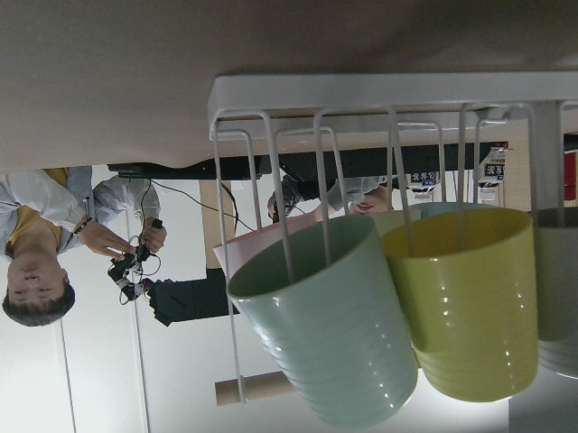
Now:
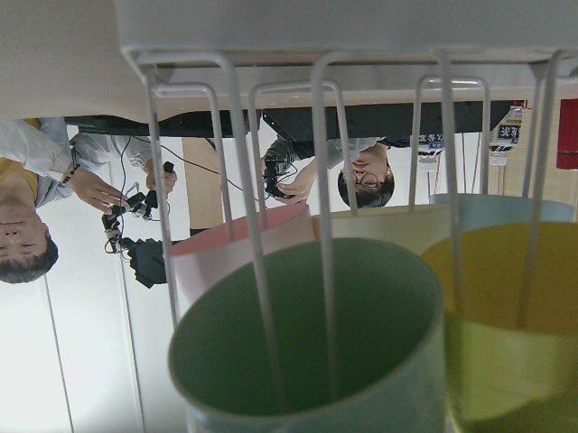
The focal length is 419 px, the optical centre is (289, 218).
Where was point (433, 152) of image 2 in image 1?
[427, 189]
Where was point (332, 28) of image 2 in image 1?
[323, 96]
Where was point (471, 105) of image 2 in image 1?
[455, 147]
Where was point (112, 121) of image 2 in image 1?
[148, 167]
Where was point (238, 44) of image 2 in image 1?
[276, 106]
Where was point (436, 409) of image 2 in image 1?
[388, 298]
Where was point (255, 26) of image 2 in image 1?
[284, 97]
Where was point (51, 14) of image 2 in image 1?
[169, 91]
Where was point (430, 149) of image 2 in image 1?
[423, 186]
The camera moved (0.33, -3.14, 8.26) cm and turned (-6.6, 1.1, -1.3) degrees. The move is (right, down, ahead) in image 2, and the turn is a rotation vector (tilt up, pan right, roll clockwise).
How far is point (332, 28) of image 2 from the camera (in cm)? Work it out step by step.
Match in image 1: (323, 96)
Lens distortion: small
Without the rotation = (323, 96) rotated by (6.6, -1.1, 1.3) degrees = (320, 43)
Shift in y = 43 - 28 = 15 px
Pixels from centre = 43 - 218 = -175 px
Depth = (focal length * move down - pixels from centre * move ahead) / shift = (419 * (-3.14) - (-175) * 8.26) / 15 = (-1315.66 - (-1445.5)) / 15 = 129.84 / 15 = 8.7 cm
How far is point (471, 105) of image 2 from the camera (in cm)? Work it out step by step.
Match in image 1: (455, 147)
Lens distortion: small
Without the rotation = (455, 147) rotated by (6.6, -1.1, 1.3) degrees = (452, 101)
Shift in x = 452 - 471 = -19 px
Pixels from centre = 452 - 289 = 163 px
Depth = (focal length * move right - pixels from centre * move ahead) / shift = (419 * 0.33 - 163 * 8.26) / (-19) = (138.27 - 1346.38) / (-19) = -1208.11 / (-19) = 63.6 cm
